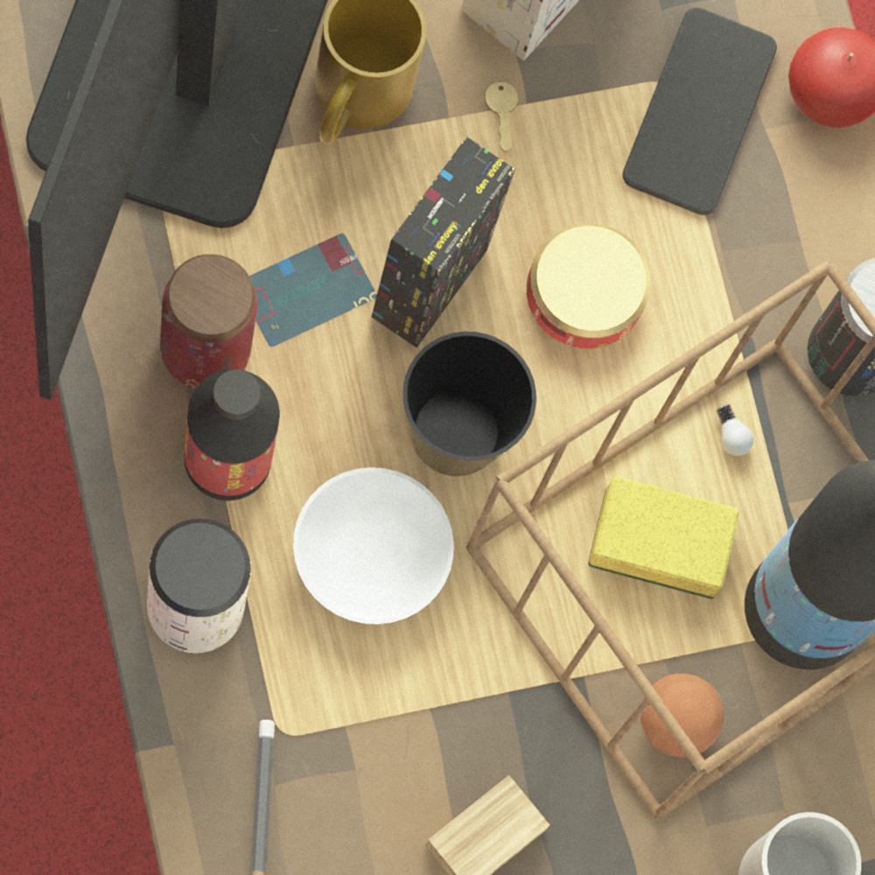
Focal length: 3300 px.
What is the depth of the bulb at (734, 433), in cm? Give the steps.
Actual size ≈ 3.8 cm
Endpoints: (725, 404), (742, 454)
Size in pixels = √((742 - 725)² + (454 - 404)²) = 53 px
Distance from the camera = focal length × actual size / size in pixels = 3300 × 3.8 / 53 = 236.6 cm
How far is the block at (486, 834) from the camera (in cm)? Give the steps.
Actual size ≈ 7.4 cm
Endpoints: (444, 869), (529, 800)
Size in pixels = √((529 - 444)² + (869 - 800)²) = 109 px
Distance from the camera = focal length × actual size / size in pixels = 3300 × 7.4 / 109 = 224.0 cm
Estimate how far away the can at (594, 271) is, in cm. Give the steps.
Actual size ≈ 8.9 cm
Endpoints: (560, 341), (616, 229)
Size in pixels = √((616 - 560)² + (341 - 229)²) = 125 px
Distance from the camera = focal length × actual size / size in pixels = 3300 × 8.9 / 125 = 235.0 cm
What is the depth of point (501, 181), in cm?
218.4
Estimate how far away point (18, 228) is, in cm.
323.1
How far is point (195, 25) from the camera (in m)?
2.22
